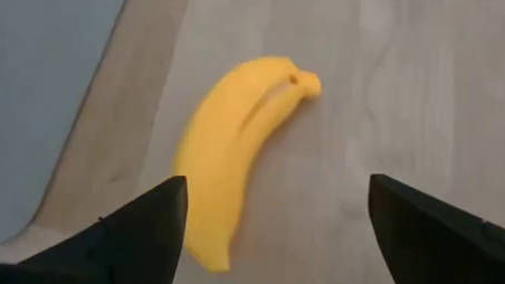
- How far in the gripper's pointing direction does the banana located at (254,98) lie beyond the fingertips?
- About 61 mm.
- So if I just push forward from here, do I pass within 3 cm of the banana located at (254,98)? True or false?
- True.
